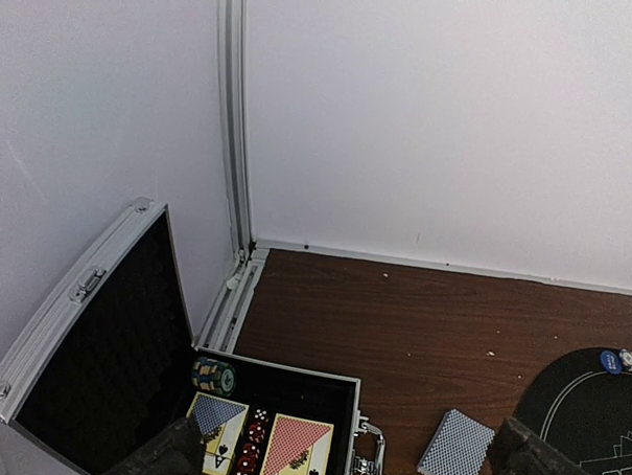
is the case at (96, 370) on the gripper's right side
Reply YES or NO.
NO
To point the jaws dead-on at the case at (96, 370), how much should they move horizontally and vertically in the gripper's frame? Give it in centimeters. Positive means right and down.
(-18.8, 7.5)
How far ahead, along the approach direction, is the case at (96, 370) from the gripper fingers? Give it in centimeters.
9.4
